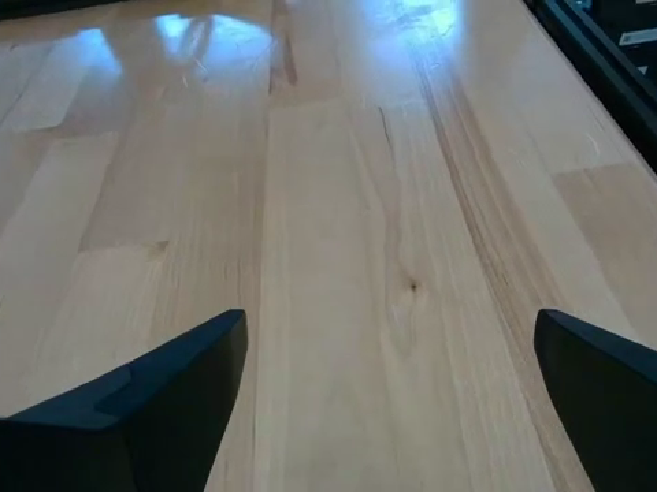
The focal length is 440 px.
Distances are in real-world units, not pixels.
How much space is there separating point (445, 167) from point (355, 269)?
0.075 m

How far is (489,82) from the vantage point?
25.9 centimetres

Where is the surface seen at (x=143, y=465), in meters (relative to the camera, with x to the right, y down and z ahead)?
(-0.027, 0.032, 0.065)

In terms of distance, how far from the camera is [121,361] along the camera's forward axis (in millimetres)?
179

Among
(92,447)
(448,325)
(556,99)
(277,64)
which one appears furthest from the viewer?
(277,64)

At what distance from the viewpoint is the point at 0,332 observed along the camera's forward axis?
197 millimetres

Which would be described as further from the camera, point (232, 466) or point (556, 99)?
point (556, 99)

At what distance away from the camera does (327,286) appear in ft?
0.612

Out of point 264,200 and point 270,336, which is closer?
point 270,336

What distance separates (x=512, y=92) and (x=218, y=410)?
238mm

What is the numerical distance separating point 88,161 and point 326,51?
16.8 centimetres

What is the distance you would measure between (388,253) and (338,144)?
80mm

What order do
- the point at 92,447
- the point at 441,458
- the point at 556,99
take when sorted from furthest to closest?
the point at 556,99 → the point at 441,458 → the point at 92,447

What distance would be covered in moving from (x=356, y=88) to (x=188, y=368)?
233mm

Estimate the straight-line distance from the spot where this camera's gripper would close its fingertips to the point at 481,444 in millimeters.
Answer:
65

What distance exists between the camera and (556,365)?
9.3 cm

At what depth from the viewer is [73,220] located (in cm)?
23.5

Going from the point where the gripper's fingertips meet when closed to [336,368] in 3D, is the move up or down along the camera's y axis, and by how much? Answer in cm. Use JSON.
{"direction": "down", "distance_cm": 2.5}

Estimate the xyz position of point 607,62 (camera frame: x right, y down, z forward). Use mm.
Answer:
(162, -107, 250)

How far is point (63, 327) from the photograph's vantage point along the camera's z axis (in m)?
0.194

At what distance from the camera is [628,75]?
0.786ft

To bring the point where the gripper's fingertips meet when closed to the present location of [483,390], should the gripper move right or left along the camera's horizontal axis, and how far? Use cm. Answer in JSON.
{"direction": "right", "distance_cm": 4.0}

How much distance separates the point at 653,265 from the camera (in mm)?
170

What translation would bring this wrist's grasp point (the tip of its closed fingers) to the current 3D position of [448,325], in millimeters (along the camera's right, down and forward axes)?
(32, 10, 59)

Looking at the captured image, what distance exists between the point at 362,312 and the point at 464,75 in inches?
6.79

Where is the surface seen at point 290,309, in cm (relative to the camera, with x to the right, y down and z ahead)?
(-1.5, 2.6, 18.2)

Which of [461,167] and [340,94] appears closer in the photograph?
[461,167]
